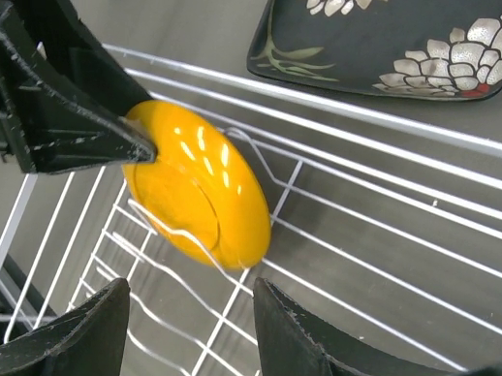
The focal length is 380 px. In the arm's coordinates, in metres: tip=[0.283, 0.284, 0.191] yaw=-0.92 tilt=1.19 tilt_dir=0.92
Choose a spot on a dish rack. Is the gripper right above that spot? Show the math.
Dish rack: pixel (389, 204)
Spot straight below the gripper: (317, 306)
Gap right in the picture ~ 0.059 m
Gap up in the picture ~ 0.071 m
Picture right, in the arm's axes = (cos(yaw), sin(yaw)) = (cos(-0.92), sin(-0.92)) = (0.606, -0.796)
Picture up, in the arm's axes = (-sin(yaw), cos(yaw)) = (0.796, 0.606)
Move = gap right * picture right + gap up * picture up = 0.059 * (0.606, -0.796) + 0.071 * (0.796, 0.606) = (0.092, -0.004) m
Goal = tip + move = (0.283, 0.284) + (0.092, -0.004) = (0.375, 0.280) m
Distance to move = sqrt(0.092**2 + (-0.004)**2) = 0.092 m
Lined up (within 0.02 m)? 0.092 >= 0.02, so no
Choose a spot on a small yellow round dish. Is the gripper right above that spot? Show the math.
Small yellow round dish: pixel (199, 188)
Spot straight below the gripper: (317, 306)
Gap right in the picture ~ -0.043 m
Gap up in the picture ~ 0.073 m
Picture right, in the arm's axes = (cos(yaw), sin(yaw)) = (cos(-0.92), sin(-0.92)) = (0.606, -0.796)
Picture up, in the arm's axes = (-sin(yaw), cos(yaw)) = (0.796, 0.606)
Move = gap right * picture right + gap up * picture up = -0.043 * (0.606, -0.796) + 0.073 * (0.796, 0.606) = (0.032, 0.078) m
Goal = tip + move = (0.283, 0.284) + (0.032, 0.078) = (0.315, 0.362) m
Distance to move = sqrt(0.032**2 + 0.078**2) = 0.084 m
Lined up (within 0.02 m)? 0.084 >= 0.02, so no
